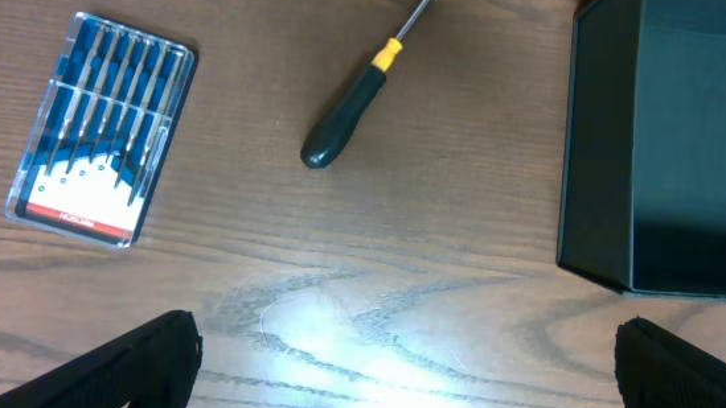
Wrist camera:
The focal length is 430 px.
Approach-axis distance from fingertips to the yellow-collared screwdriver, please. Give it in centimeters. Roughly is fine. Number only.
Answer: 18
Looking at the image, is the yellow-collared screwdriver situated on the gripper's left or right?
Answer: left
